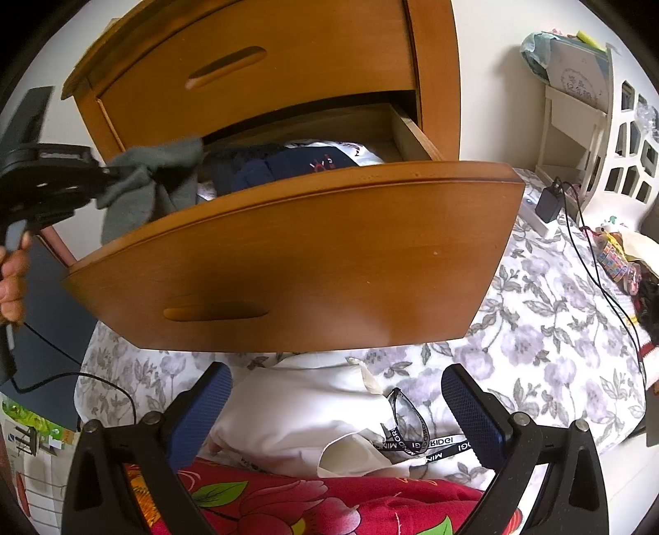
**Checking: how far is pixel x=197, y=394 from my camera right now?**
approx. 0.078 meters

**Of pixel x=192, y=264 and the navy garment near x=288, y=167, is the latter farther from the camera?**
yes

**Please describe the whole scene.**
A wooden chest of drawers has one drawer pulled open with dark clothing inside, and a grey cloth hangs over its side. Below it are a grey and white floral fabric, a cream item with a black strap and a red floral fabric. Black gripper jaws reach in from the bottom, a hand is at the left edge, and a white chair with things on it stands at the upper right.

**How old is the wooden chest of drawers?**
Can't tell from the photo

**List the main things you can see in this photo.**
Wooden drawers, folded clothes, floral fabrics, a white bag-like item, cables, a white chair, gripper parts

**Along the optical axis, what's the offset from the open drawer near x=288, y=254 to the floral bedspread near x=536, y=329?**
approx. 0.163 meters

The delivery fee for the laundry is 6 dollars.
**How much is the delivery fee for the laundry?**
6 dollars

